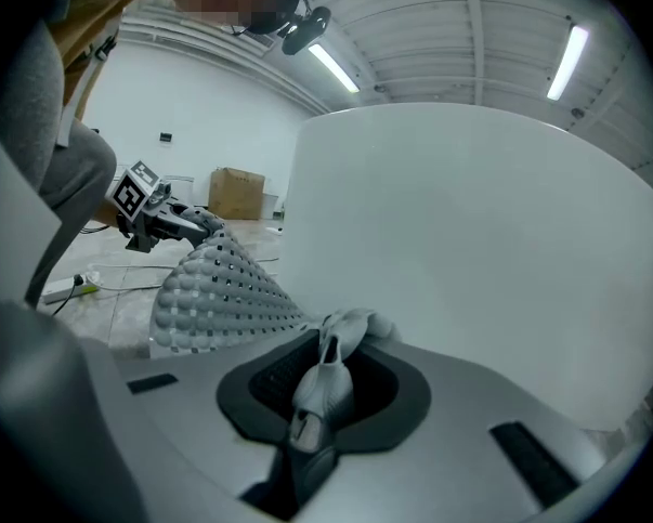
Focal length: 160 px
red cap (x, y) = Not in view
